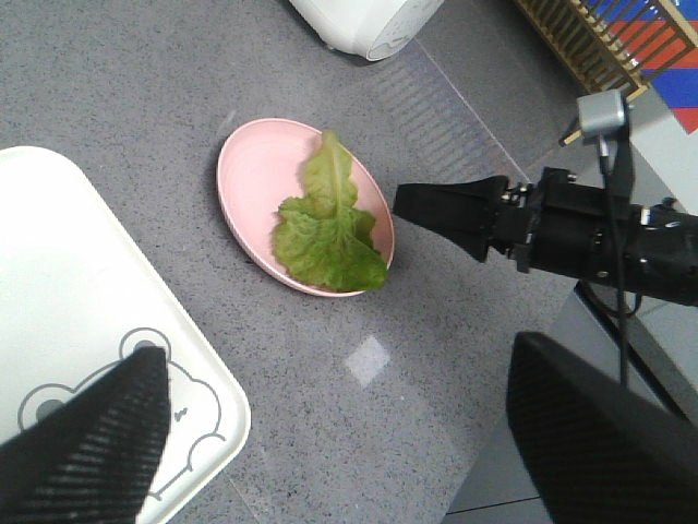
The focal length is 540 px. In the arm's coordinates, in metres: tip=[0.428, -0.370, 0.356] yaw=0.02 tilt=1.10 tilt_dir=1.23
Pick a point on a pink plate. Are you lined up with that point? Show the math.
Pink plate: pixel (263, 157)
Spot straight below the gripper: (45, 520)
Gap right in the image ~ 0.106 m
Gap up in the image ~ 0.328 m
Image right, in the arm's axes = (cos(yaw), sin(yaw)) = (cos(0.02), sin(0.02)) = (1.000, 0.020)
Image up, in the arm's axes = (-sin(yaw), cos(yaw)) = (-0.020, 1.000)
Move = gap right * image right + gap up * image up = 0.106 * (1.000, 0.020) + 0.328 * (-0.020, 1.000) = (0.099, 0.330) m
Goal = tip + move = (0.428, -0.370) + (0.099, 0.330) = (0.527, -0.040) m
Length of the move = sqrt(0.099**2 + 0.330**2) = 0.345 m
Lined up (within 0.02 m)? 0.345 >= 0.02, so no
